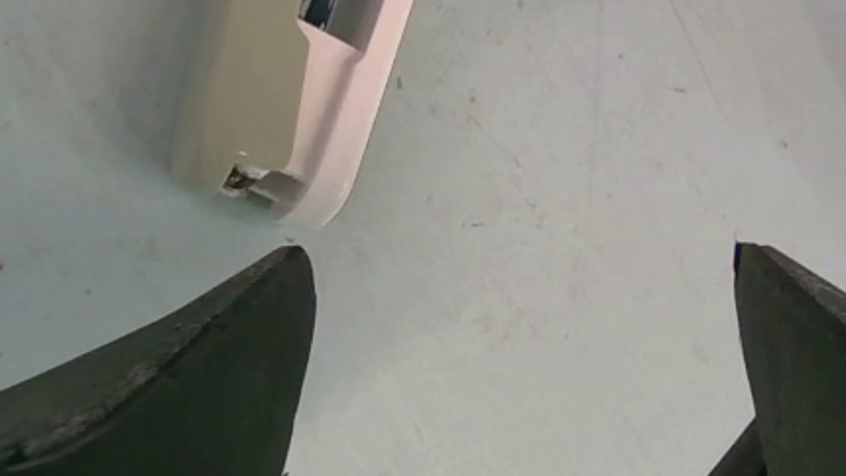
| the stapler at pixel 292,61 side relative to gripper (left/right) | Left. |
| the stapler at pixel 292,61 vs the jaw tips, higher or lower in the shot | Higher. |
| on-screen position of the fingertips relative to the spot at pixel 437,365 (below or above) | Above. |
